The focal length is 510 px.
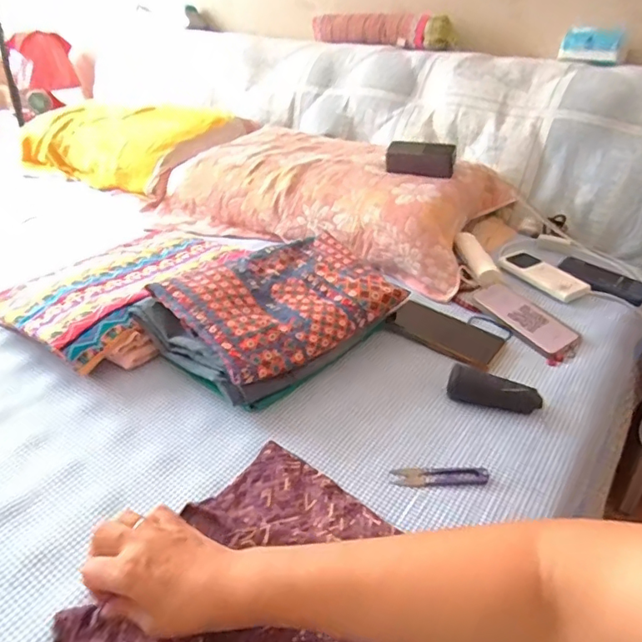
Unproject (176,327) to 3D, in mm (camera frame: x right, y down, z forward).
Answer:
(-187, 8, 663)

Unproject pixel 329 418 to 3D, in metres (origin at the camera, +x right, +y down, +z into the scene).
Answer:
(0.010, 0.115, 0.608)

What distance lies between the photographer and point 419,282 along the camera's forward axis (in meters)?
0.860

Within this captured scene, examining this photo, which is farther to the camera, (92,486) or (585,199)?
(585,199)

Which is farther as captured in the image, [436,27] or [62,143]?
[62,143]

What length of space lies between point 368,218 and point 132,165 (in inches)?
24.56

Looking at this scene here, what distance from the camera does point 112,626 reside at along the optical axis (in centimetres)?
40.0

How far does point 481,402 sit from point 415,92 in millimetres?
828

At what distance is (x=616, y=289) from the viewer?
857 millimetres

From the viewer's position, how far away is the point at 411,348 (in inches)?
28.75

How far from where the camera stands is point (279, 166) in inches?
41.10

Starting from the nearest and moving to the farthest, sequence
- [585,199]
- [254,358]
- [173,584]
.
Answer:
[173,584]
[254,358]
[585,199]

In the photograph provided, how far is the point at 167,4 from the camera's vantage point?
1.825 m

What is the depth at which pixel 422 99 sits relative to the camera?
1.170m

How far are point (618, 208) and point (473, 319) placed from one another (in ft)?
1.452

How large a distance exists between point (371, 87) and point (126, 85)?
3.000 feet

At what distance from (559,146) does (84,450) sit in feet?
3.292

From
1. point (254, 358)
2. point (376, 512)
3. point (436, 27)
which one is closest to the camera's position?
point (376, 512)

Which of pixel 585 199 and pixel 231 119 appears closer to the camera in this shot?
pixel 585 199

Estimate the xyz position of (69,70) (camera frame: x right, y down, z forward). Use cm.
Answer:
(-102.3, -102.0, 209.0)

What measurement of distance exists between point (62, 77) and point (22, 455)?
80.80 inches

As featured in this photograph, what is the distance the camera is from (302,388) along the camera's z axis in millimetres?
647

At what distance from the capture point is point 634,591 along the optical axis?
0.875 feet
